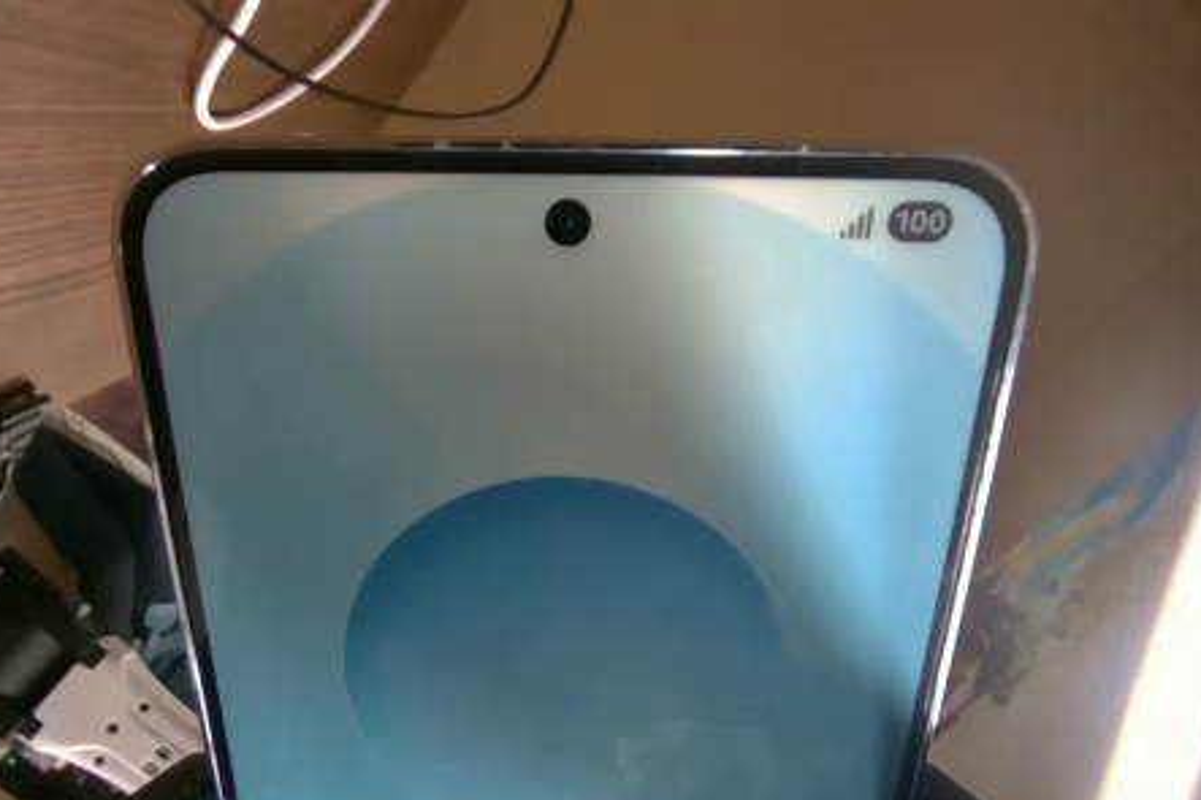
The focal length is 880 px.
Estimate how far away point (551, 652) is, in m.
0.082
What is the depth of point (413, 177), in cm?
6.8
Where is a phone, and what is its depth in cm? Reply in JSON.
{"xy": [573, 391], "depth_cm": 7.3}
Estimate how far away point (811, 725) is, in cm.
8.5
